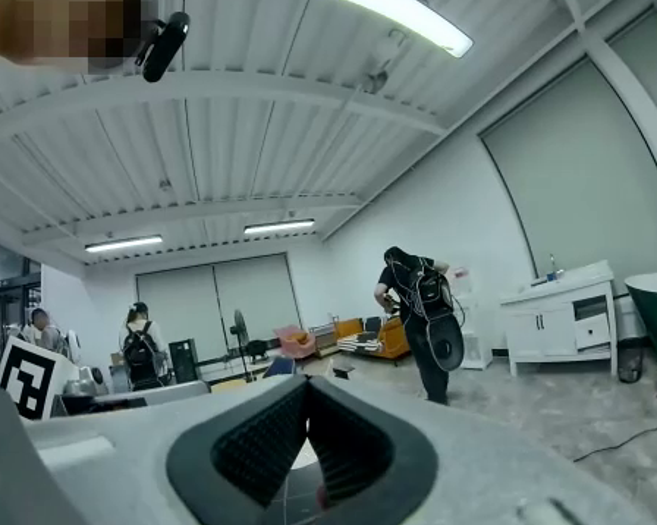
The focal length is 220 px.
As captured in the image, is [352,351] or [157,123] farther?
[352,351]

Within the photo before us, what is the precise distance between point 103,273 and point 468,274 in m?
6.11

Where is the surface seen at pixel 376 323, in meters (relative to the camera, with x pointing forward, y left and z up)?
(4.209, -0.940, -1.185)

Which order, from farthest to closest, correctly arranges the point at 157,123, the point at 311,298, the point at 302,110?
the point at 311,298, the point at 302,110, the point at 157,123

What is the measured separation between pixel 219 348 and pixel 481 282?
4624 mm

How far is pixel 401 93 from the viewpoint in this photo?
1864mm

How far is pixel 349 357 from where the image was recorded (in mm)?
4077

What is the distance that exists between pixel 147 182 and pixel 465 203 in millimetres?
3850

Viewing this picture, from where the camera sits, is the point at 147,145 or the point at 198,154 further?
the point at 198,154

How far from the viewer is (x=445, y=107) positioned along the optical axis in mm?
2164

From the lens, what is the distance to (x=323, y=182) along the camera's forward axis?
10.736 feet

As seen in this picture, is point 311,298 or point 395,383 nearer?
point 395,383

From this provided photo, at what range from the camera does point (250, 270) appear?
4.52 m

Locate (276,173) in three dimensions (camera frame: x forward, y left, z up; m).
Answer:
(2.704, 0.662, 1.156)

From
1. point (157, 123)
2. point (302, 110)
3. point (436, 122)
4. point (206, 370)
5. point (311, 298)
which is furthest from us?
point (311, 298)

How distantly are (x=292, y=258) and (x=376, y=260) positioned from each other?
186.0cm

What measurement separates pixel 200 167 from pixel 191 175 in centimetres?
16.4

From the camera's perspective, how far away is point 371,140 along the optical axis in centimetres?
254.6

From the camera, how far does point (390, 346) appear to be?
314.2 centimetres

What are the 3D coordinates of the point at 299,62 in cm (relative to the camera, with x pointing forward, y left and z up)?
(134.0, 18.6, 152.3)

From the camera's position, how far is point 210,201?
2.81 meters

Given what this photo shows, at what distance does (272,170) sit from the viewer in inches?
102.85

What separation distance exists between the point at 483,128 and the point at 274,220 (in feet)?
11.80
